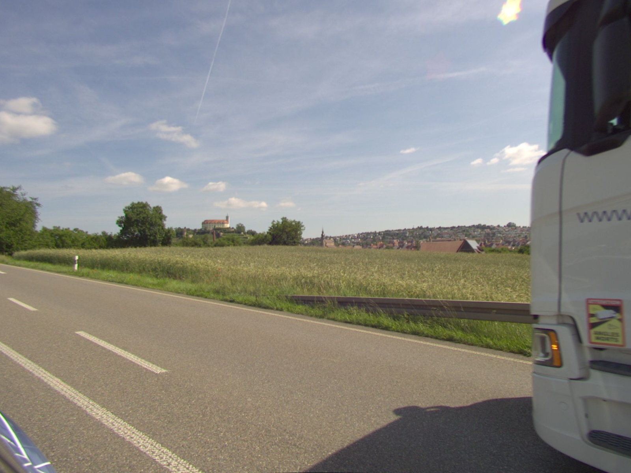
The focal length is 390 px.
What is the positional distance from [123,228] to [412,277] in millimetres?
68309

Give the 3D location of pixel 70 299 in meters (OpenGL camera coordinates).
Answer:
(-7.06, -1.76, -11.46)

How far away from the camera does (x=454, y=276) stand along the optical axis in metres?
15.7

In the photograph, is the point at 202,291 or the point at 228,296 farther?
the point at 202,291

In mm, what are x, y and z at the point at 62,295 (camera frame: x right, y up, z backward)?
(-7809, -1767, -12298)

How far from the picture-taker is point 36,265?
31.8 metres

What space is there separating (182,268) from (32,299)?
24.1 feet

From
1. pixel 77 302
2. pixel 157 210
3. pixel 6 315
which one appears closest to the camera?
pixel 6 315

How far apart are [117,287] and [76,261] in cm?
1577

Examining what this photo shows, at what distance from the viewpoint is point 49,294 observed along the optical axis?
41.3 feet

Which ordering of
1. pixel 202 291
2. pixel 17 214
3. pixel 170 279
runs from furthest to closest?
1. pixel 17 214
2. pixel 170 279
3. pixel 202 291

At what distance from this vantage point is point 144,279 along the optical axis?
18363mm

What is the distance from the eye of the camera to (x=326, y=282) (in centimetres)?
1275

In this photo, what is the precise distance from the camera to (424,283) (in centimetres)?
1346

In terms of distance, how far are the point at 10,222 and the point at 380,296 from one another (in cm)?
6814

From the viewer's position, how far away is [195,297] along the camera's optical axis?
39.6 ft

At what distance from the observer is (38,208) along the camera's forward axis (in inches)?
3041

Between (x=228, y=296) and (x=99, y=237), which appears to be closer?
(x=228, y=296)

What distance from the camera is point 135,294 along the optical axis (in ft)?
41.6

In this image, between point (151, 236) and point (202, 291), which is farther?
point (151, 236)

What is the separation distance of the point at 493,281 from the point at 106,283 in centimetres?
1596

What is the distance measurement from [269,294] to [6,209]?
7359 cm

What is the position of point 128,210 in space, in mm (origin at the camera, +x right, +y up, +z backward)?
(-33573, 4606, -71527)
